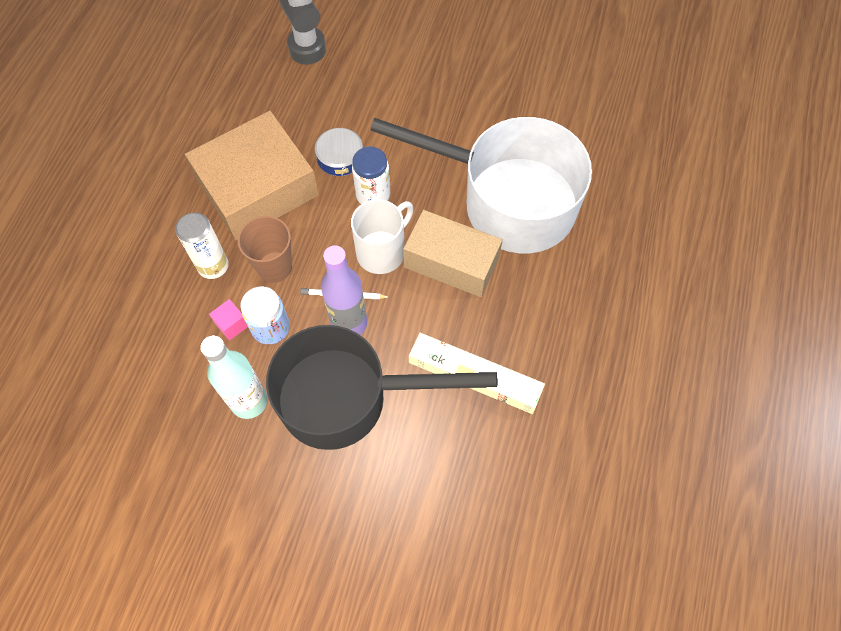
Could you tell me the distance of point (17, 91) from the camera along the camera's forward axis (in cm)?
147.2

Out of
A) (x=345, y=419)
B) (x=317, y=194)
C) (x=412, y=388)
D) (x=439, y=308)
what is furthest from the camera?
(x=317, y=194)

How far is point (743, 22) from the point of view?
153.5cm

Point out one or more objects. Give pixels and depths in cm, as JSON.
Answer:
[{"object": "jar", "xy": [265, 315], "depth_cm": 117.9}]

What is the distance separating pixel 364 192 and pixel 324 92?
27.4 centimetres

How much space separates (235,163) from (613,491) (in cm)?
80.6

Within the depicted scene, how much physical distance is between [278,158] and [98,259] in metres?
0.35

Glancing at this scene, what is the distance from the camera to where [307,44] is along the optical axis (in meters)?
1.46

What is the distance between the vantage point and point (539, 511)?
3.783ft

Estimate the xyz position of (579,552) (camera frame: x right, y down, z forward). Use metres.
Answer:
(0.231, 0.343, 1.130)

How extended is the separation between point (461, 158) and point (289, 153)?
29.3 cm

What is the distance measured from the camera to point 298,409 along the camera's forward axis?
1213mm

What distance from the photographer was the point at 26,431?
47.43 inches

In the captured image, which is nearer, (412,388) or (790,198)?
(412,388)

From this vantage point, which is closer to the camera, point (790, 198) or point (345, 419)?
point (345, 419)

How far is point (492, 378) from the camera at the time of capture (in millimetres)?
1106

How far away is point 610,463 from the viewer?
1.18m

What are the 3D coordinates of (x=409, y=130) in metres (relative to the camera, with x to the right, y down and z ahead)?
(-0.018, -0.301, 1.269)
